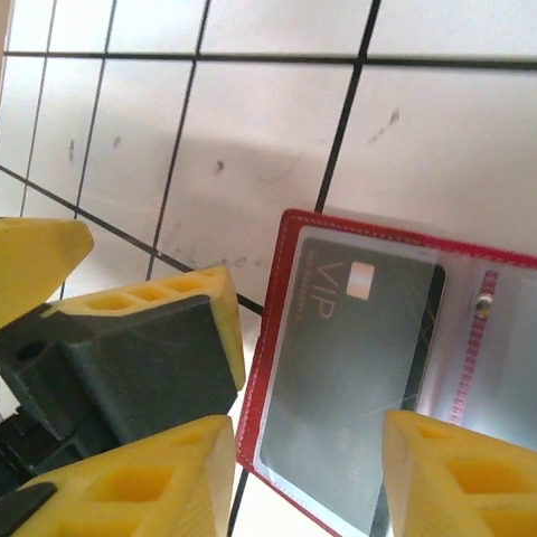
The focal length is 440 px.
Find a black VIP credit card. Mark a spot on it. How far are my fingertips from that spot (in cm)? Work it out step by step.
Where the fingertips would meet: at (307, 436), depth ~ 9.3 cm
Black VIP credit card: at (363, 304), depth ~ 14.1 cm
Forward = object depth - fingertip depth = 14.1 - 9.3 = 4.8 cm
Right of the fingertips ~ 1.9 cm
Down from the fingertips ~ -2.4 cm
Straight-line distance = sqrt(forward**2 + right**2 + down**2) = sqrt(4.8**2 + 1.9**2 + (-2.4)**2) = 5.7 cm
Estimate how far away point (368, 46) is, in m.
0.15
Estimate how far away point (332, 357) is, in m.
0.15
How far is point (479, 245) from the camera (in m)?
0.12
